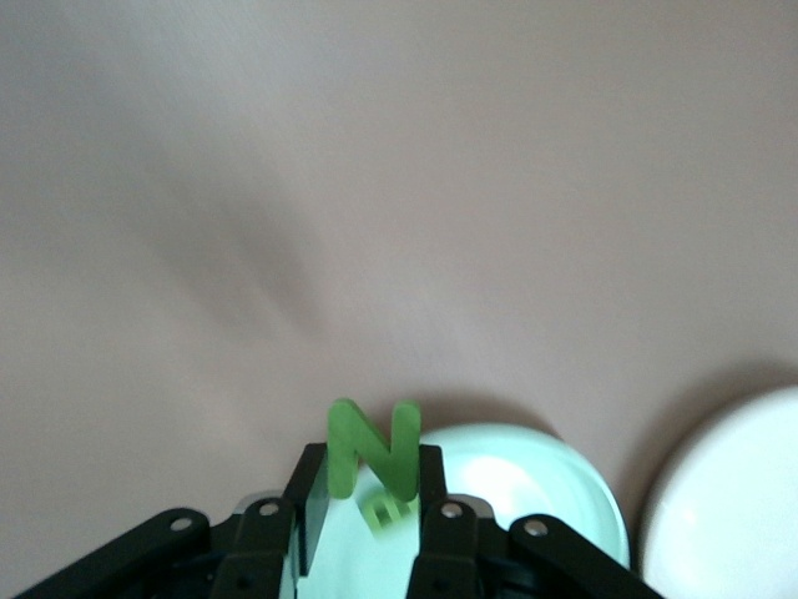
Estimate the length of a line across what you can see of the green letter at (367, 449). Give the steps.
Real span ~ 2.7 cm
Edges: (328, 448), (418, 451)
Span in pixels = sqrt((418 - 328)**2 + (451 - 448)**2) = 90 px
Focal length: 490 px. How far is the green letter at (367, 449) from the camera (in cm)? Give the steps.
Distance from the camera = focal length * real span / span in pixels = 490 * 2.7 / 90 = 14.7 cm
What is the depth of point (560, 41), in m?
0.241
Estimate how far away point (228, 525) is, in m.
0.120
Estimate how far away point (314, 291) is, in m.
0.240
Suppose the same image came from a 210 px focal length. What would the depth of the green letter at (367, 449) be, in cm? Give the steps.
Distance from the camera = focal length * real span / span in pixels = 210 * 2.7 / 90 = 6.3 cm
